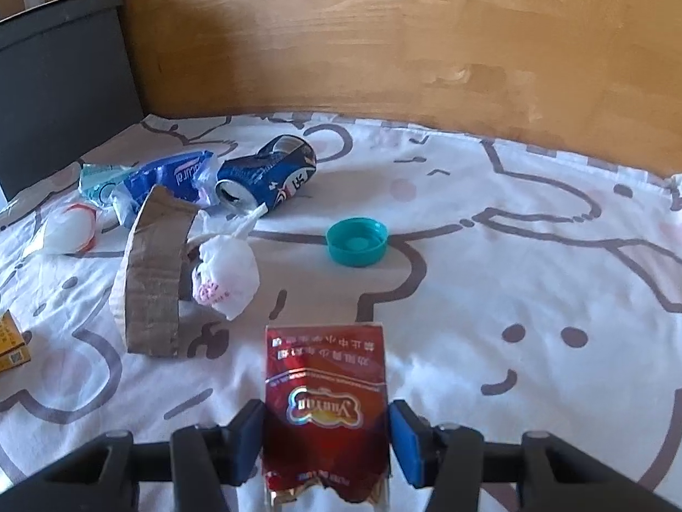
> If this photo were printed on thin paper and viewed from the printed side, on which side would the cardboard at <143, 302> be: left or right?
left
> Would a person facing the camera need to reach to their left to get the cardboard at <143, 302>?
no
